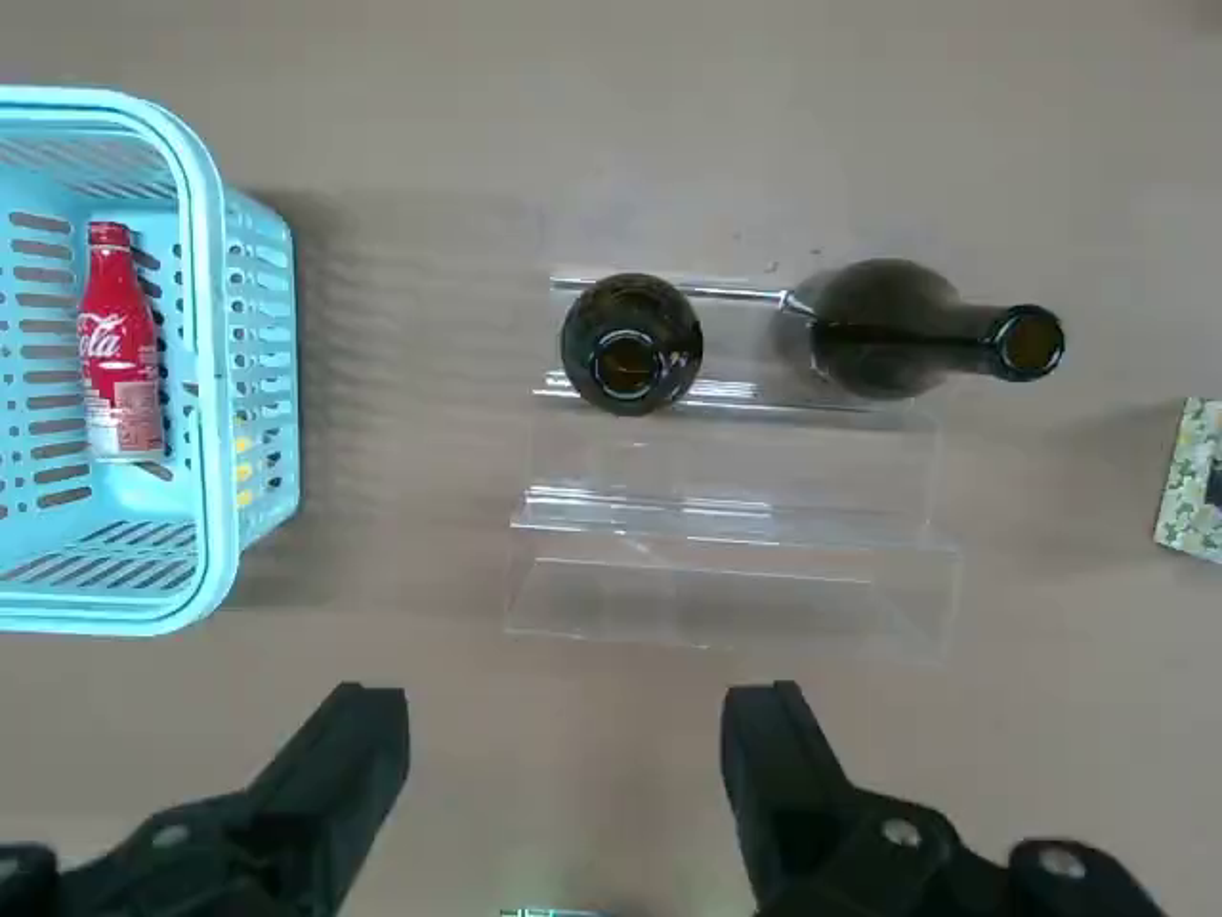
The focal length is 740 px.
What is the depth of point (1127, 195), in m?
0.561
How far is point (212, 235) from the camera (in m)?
0.421
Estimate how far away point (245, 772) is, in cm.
67.1
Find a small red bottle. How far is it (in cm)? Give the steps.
Location: (117, 354)
Opposite edges: (105, 223), (131, 460)
Size in pixels = sqrt((131 - 105)^2 + (460 - 223)^2) = 238 px
Actual size ≈ 18.2 cm
Depth = focal length * actual size / size in pixels = 740 * 18.2 / 238 = 56.6 cm
